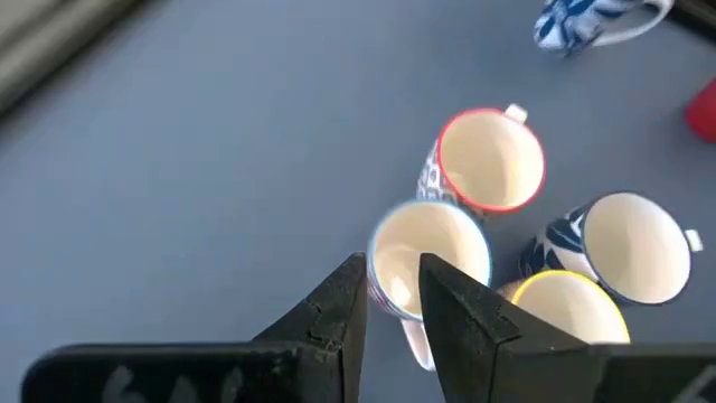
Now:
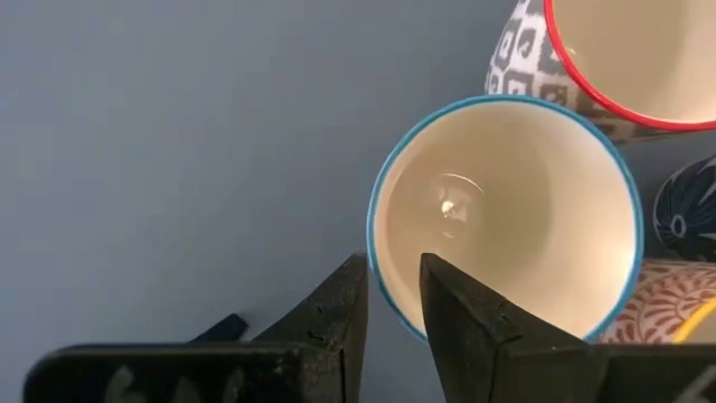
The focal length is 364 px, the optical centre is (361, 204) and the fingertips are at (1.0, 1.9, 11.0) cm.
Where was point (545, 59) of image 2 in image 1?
[441, 182]
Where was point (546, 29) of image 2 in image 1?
[439, 169]
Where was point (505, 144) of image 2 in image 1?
[426, 224]
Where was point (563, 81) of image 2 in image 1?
[450, 191]
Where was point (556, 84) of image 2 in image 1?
[448, 193]
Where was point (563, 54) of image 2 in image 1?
[447, 179]
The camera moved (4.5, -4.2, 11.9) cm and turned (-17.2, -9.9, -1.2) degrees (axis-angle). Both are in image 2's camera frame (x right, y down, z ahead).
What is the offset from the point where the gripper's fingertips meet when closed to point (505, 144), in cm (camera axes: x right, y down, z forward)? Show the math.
Same point in image 1: (426, 224)
Lens distortion: small
Without the rotation = (426, 224) rotated by (17.2, 9.9, 1.2) degrees = (498, 113)
Shift in y = 113 - 144 = -31 px
Pixels from centre = 113 - 204 = -91 px
Depth = (focal length * move down - pixels from centre * move ahead) / shift = (364 * (-4.2) - (-91) * 11.9) / (-31) = (-1528.8 - (-1082.9)) / (-31) = -445.9 / (-31) = 14.4 cm
Right of the camera = (x - centre x) * depth / focal length = (505 - 361) * 14.4 / 364 = 5.7 cm
Down from the camera = (y - centre y) * depth / focal length = (144 - 204) * 14.4 / 364 = -2.4 cm
From the fingertips = (right, down, depth) - fingertips = (5.7, -2.4, 14.4) - (1.0, 1.9, 11.0) = (4.7, -4.3, 3.4) cm
If I closed now, would that point be between the fingertips? no
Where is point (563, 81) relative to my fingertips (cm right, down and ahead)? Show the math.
Same point in image 1: (450, 191)
Lens distortion: small
Without the rotation = (450, 191) rotated by (17.2, 9.9, 1.2) degrees = (530, 75)
Shift in x = 530 - 563 = -33 px
Pixels from centre = 530 - 361 = 169 px
Depth = (focal length * move right - pixels from centre * move ahead) / shift = (364 * 4.5 - 169 * 11.9) / (-33) = (1638 - 2011.1) / (-33) = -373.1 / (-33) = 11.3 cm
Right of the camera = (x - centre x) * depth / focal length = (563 - 361) * 11.3 / 364 = 6.3 cm
Down from the camera = (y - centre y) * depth / focal length = (81 - 204) * 11.3 / 364 = -3.8 cm
From the fingertips = (right, down, depth) - fingertips = (6.3, -3.8, 11.3) - (1.0, 1.9, 11.0) = (5.3, -5.7, 0.3) cm
If I closed now, would that point be between the fingertips? no
